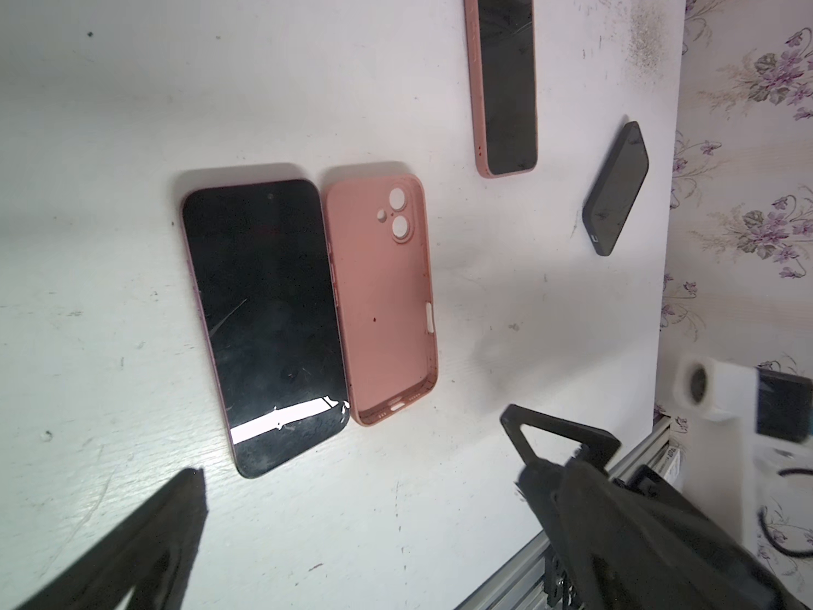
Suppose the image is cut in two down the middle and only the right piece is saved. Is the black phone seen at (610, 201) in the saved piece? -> Yes
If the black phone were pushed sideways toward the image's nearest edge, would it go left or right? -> Right
